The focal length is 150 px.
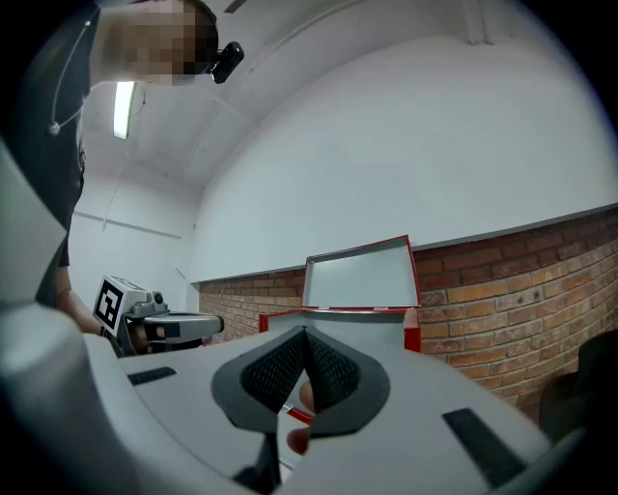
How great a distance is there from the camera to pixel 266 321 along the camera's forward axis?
1.072 feet

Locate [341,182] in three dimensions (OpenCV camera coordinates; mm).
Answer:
(132, -276, 568)

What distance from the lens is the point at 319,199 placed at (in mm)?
618

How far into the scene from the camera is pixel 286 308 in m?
0.782

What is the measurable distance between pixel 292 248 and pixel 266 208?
0.355 meters

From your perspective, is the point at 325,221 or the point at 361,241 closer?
the point at 361,241

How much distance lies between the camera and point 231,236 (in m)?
1.077

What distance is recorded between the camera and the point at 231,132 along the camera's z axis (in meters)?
1.393

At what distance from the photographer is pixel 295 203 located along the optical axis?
701mm

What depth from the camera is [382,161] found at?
0.472m

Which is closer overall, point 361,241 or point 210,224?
point 361,241

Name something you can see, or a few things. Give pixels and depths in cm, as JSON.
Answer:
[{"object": "lid", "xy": [358, 278], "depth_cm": 44.0}]

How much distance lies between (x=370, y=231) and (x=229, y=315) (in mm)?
1336

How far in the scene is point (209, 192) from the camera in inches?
75.74

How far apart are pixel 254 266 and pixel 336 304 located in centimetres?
54.6

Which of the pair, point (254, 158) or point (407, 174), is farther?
point (254, 158)

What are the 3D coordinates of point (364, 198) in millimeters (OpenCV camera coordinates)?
(200, -182, 496)

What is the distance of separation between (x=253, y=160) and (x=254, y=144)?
0.993ft
